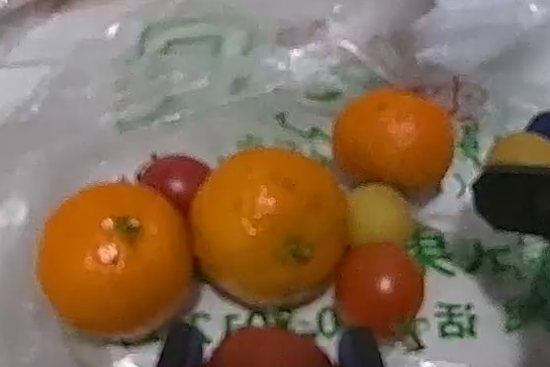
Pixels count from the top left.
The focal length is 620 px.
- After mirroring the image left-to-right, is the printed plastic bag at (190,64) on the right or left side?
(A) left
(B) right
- B
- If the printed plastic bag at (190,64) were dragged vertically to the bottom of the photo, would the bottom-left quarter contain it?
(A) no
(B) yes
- B
